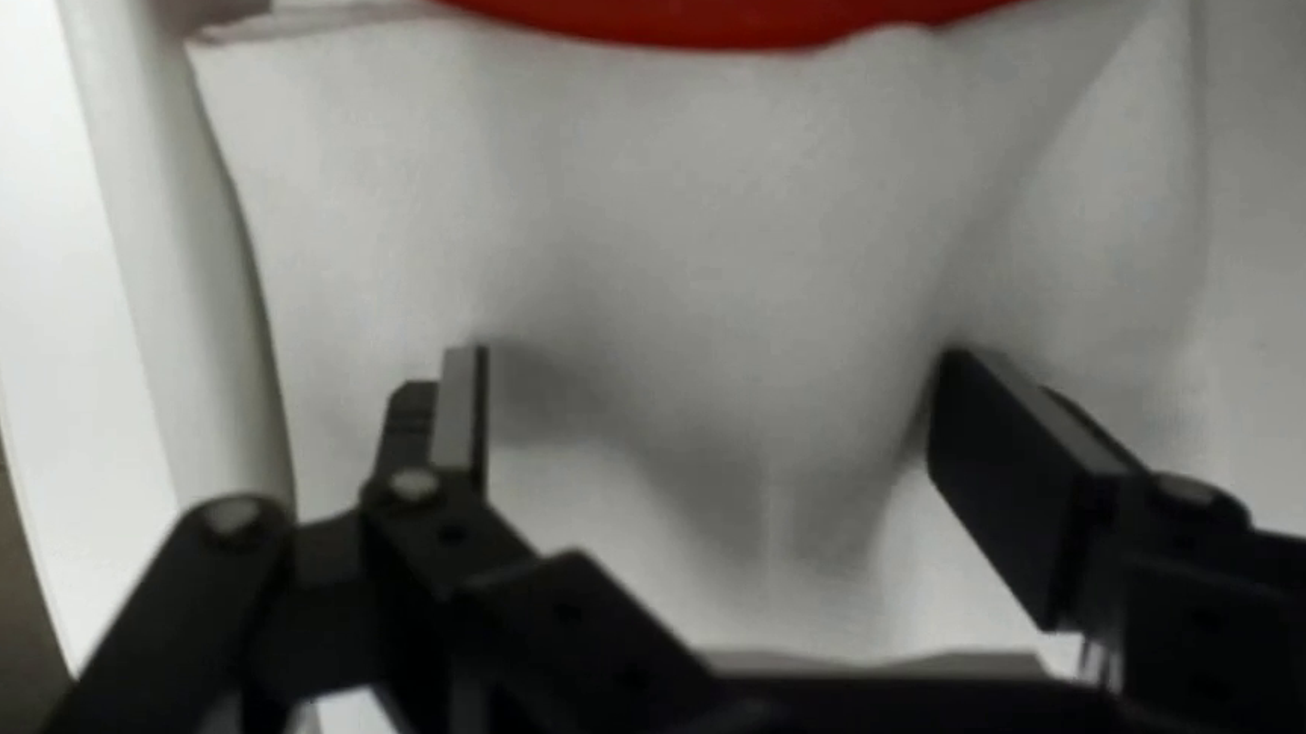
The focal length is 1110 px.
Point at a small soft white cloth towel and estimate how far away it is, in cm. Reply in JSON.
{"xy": [716, 229], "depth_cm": 14.8}
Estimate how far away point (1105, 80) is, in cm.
14.5
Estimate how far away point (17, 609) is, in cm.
124.8
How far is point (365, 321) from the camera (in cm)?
16.7
